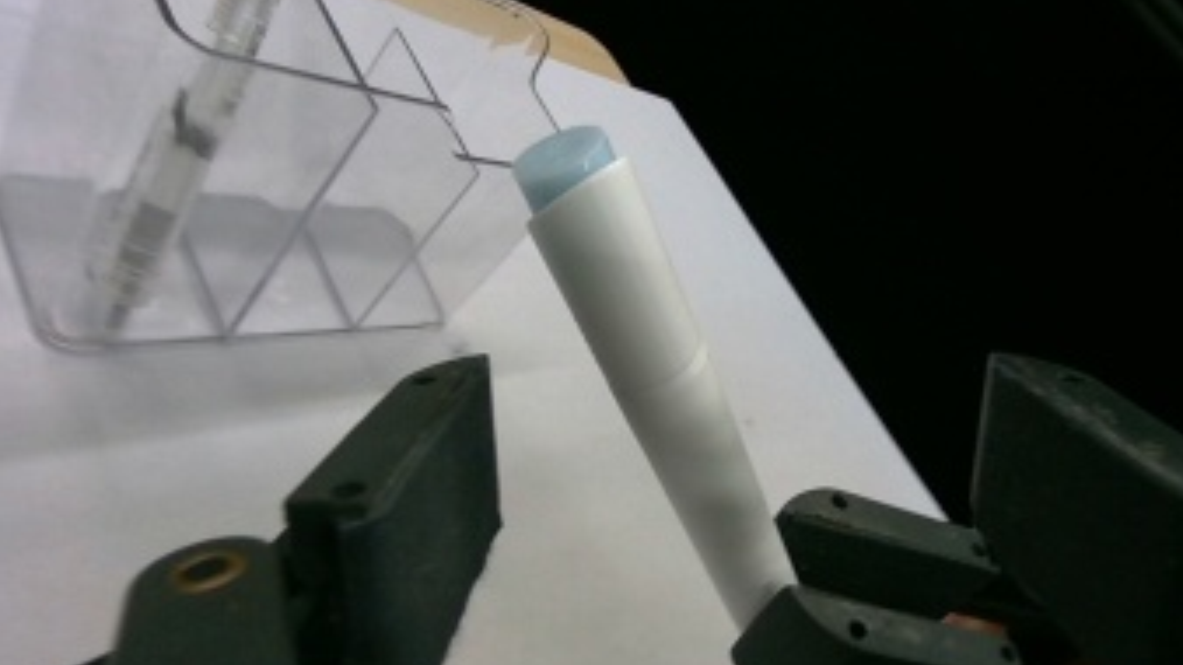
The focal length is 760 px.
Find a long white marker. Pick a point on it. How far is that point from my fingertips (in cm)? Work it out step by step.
Where the fingertips would meet: at (747, 394), depth: about 11.2 cm
Long white marker: at (593, 232), depth: about 7.7 cm
Ahead = object depth - fingertip depth = 7.7 - 11.2 = -3.5 cm
Right of the fingertips: about -1.9 cm
Down from the fingertips: about -1.8 cm
Distance = sqrt(ahead^2 + right^2 + down^2) = sqrt((-3.5)^2 + (-1.9)^2 + (-1.8)^2) = 4.4 cm
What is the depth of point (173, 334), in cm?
20.7
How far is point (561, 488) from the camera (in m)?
0.283
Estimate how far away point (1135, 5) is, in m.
0.971
